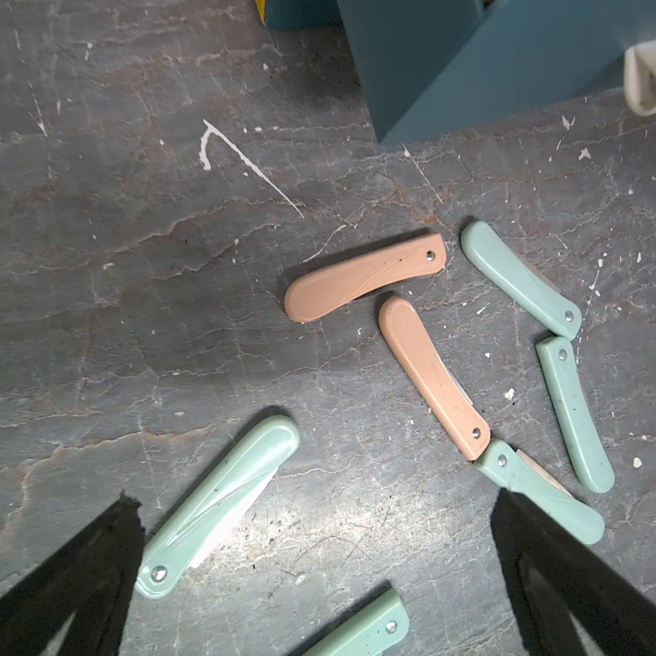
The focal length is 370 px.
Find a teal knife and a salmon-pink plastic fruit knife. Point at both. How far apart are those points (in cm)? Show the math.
Teal knife: at (206, 517), depth ≈ 17.5 cm
Salmon-pink plastic fruit knife: at (345, 281), depth ≈ 19.6 cm
Gap across the image ≈ 12.7 cm
Depth gap = 19.6 - 17.5 = 2.1 cm
Distance = √(gap across the image² + depth gap²) = √(12.7² + 2.1²) = 12.9 cm
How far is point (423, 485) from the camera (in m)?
0.21
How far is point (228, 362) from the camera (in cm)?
19.0
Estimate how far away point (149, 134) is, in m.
0.19
